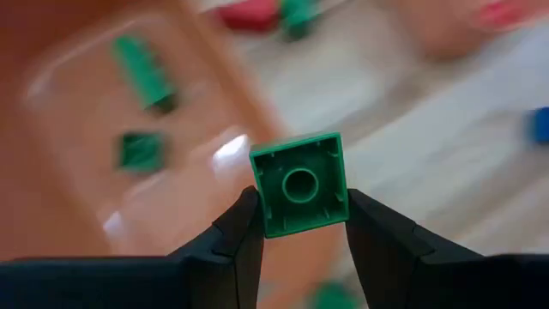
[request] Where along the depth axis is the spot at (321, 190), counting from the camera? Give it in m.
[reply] about 0.102 m
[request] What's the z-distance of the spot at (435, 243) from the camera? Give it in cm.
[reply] about 6.5 cm
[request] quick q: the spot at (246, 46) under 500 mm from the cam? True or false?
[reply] true
